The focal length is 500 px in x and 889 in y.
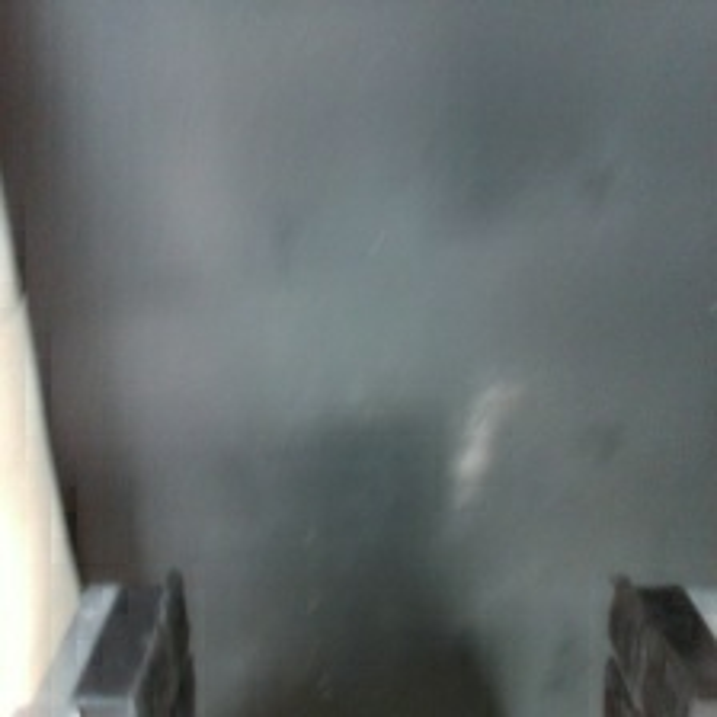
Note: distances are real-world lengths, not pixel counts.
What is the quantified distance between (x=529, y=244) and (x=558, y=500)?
4.3cm

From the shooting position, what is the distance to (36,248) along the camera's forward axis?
0.097m

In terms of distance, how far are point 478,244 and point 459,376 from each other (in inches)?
0.72

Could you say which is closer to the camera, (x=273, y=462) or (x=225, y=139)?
(x=225, y=139)

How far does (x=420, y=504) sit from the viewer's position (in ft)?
0.411

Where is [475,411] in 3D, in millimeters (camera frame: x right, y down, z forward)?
(27, 8, 120)

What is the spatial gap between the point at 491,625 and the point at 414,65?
8.8 centimetres

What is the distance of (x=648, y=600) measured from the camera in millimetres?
80

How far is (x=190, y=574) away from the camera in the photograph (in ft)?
0.398

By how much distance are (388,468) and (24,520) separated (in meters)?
0.075

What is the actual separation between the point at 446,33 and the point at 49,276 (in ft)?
0.266

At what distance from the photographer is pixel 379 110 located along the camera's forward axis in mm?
99

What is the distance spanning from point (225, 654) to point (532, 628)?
0.274ft

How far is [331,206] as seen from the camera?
0.102 m

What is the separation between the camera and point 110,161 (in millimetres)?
95

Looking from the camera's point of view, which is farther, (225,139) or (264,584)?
(264,584)

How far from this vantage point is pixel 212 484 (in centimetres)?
11.6

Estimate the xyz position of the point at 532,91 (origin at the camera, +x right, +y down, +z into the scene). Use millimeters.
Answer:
(34, -30, 102)

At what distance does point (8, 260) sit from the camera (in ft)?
0.312

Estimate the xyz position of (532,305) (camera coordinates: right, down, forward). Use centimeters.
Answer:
(3.8, -0.6, 11.5)
